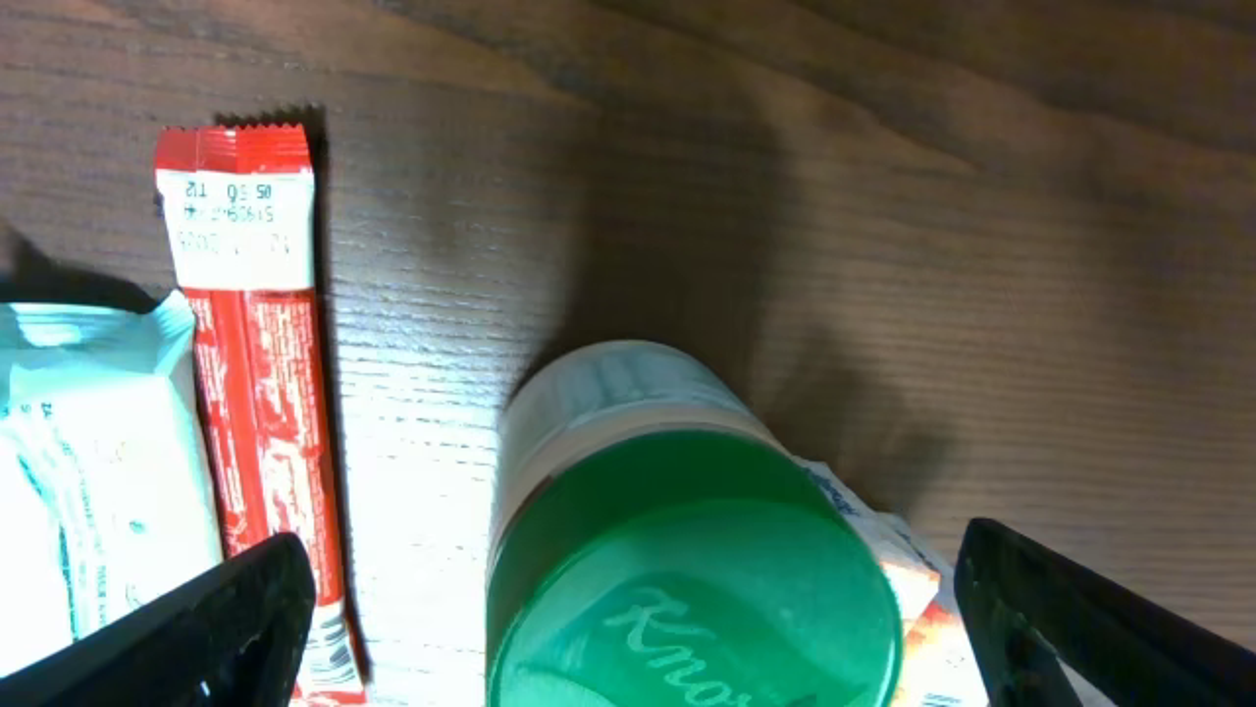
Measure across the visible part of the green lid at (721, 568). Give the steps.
Actual size ≈ 5.6 cm
Edge pixels: (495, 568), (878, 568)
Size in pixels = 878 − 495 = 383 px
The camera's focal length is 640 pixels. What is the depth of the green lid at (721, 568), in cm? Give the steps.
Distance = focal length × actual size ÷ size in pixels = 640 × 5.6 ÷ 383 = 9.4 cm
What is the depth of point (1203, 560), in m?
0.224
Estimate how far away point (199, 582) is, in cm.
7.7
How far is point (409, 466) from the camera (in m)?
0.167
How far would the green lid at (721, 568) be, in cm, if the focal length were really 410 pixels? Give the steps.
Distance = focal length × actual size ÷ size in pixels = 410 × 5.6 ÷ 383 = 6.0 cm
